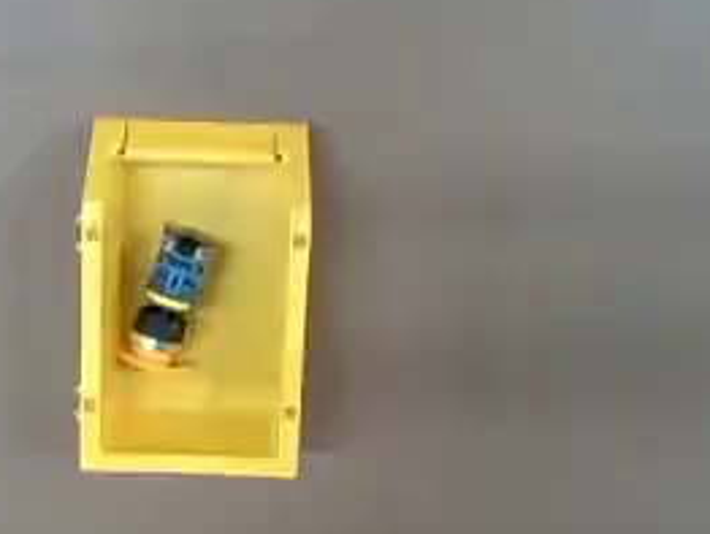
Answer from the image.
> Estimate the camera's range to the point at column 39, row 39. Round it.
Roughly 56 centimeters from the viewpoint.
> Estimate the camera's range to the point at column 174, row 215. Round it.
Roughly 58 centimeters from the viewpoint.
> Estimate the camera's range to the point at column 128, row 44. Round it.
Roughly 57 centimeters from the viewpoint.
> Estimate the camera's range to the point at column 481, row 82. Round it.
Roughly 60 centimeters from the viewpoint.
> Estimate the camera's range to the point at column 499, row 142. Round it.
Roughly 60 centimeters from the viewpoint.
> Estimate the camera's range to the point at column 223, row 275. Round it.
Roughly 59 centimeters from the viewpoint.
